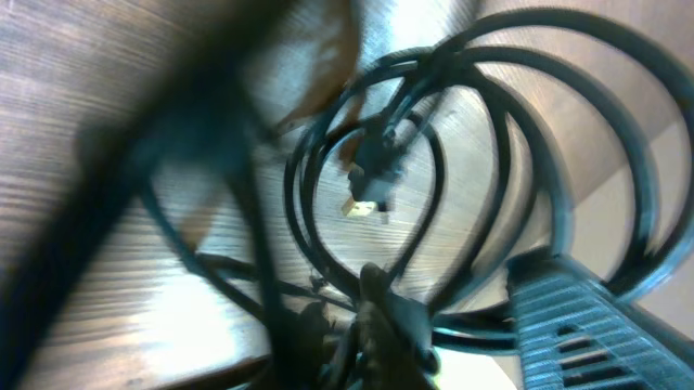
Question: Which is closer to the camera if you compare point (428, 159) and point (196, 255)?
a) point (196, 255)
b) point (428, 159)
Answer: a

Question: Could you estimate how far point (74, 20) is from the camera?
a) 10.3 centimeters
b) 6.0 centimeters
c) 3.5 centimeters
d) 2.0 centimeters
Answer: a

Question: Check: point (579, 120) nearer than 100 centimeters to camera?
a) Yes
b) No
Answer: a

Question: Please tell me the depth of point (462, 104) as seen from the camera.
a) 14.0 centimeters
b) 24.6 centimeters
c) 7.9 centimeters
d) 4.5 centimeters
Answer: b

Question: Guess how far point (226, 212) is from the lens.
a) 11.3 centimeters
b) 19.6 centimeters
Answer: b

